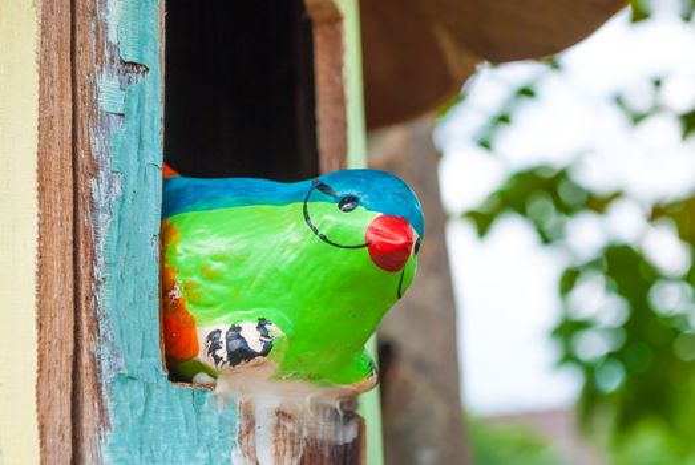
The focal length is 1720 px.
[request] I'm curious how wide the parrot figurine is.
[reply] About 75 mm
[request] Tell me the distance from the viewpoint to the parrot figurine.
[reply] About 609 mm
